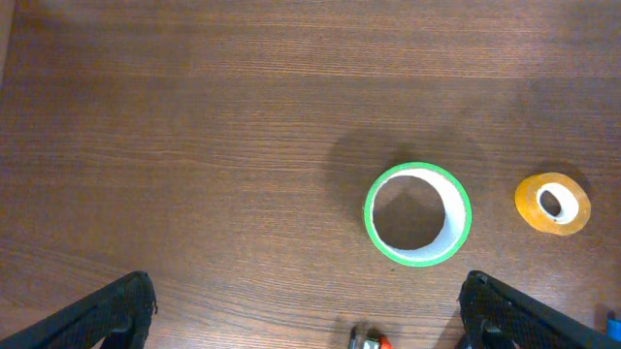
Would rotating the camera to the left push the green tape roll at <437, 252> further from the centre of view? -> yes
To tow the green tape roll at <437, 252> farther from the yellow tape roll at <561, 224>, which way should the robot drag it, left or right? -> left
